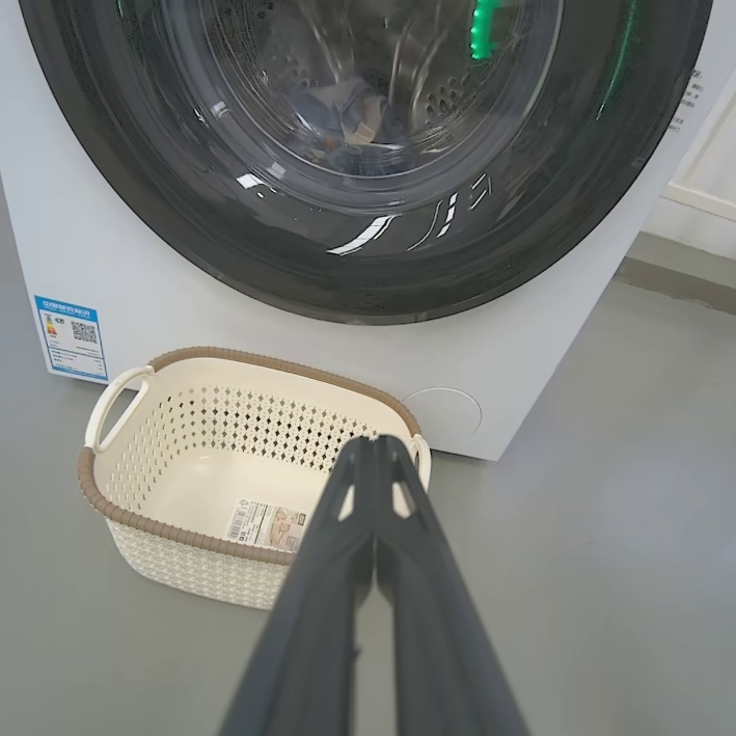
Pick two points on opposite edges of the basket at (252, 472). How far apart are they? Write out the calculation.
True size ≈ 22.9 cm
Opposite edges: (219, 599), (281, 362)
Size in pixels = √((281 - 219)² + (599 - 362)²) = 245 px
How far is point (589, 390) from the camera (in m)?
0.856
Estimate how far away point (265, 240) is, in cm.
42.5
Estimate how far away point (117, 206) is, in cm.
44.3
